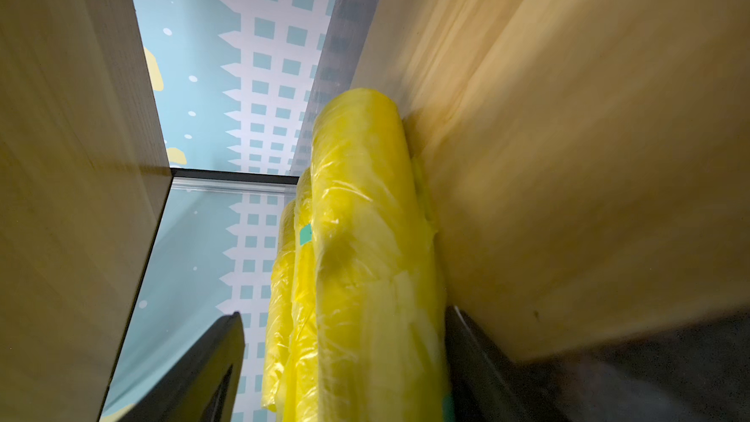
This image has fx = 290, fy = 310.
**In the direction the gripper is pointing, how far off is the outermost yellow roll at pixel 361,237 (cm)?**
1.1 cm

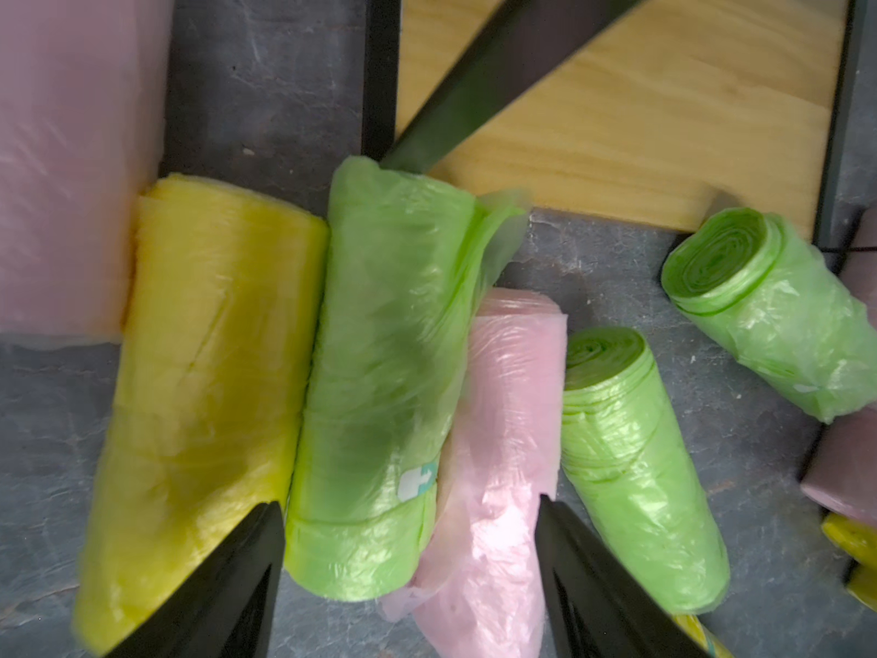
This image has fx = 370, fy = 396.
**In the direction the gripper is pointing, how far off is the pink roll at pixel 500,455?
(A) 3.7 cm
(B) 2.6 cm
(C) 1.8 cm**
(A)

